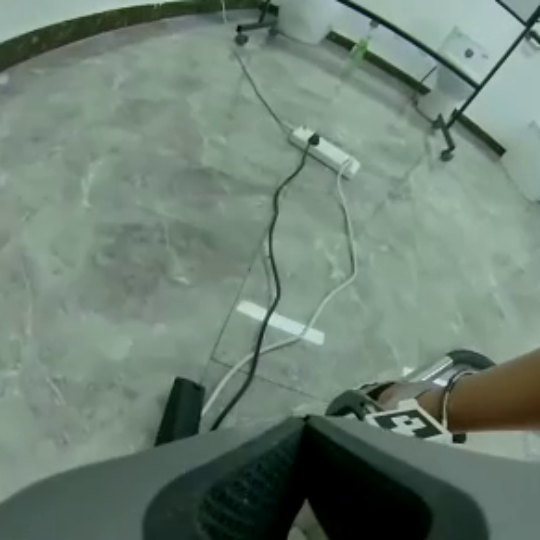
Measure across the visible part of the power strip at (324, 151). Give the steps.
Real size ≈ 24.0 cm
Endpoints: (292, 130), (356, 172)
Size in pixels = √((356 - 292)² + (172 - 130)²) = 77 px
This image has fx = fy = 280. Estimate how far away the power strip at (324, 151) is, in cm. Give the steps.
Distance = focal length · real size / size in pixels = 280 · 24.0 / 77 = 87.3 cm
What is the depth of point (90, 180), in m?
0.48
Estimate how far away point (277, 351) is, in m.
0.47
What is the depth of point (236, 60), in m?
1.07
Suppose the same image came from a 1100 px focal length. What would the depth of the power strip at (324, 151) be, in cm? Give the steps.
Distance = focal length · real size / size in pixels = 1100 · 24.0 / 77 = 342.9 cm
